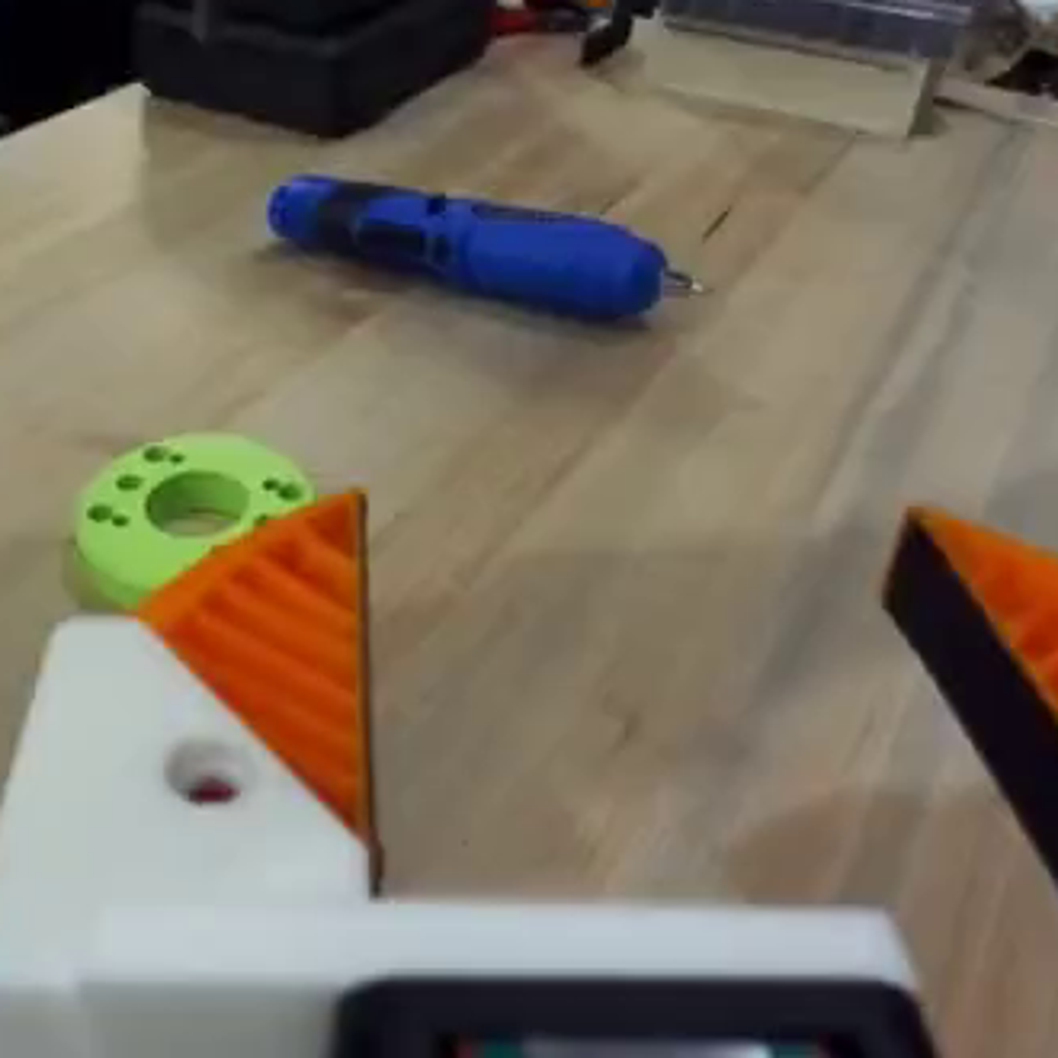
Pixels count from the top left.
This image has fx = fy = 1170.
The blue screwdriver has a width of 4.1cm.
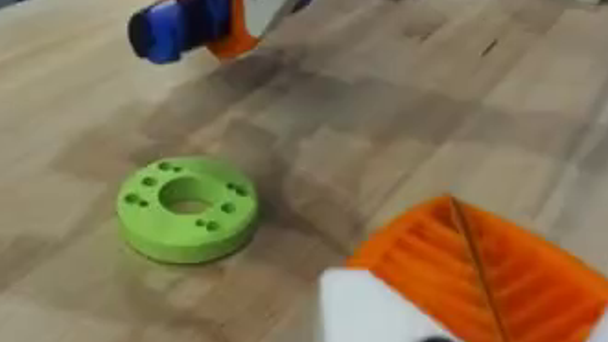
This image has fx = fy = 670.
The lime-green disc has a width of 8.5cm.
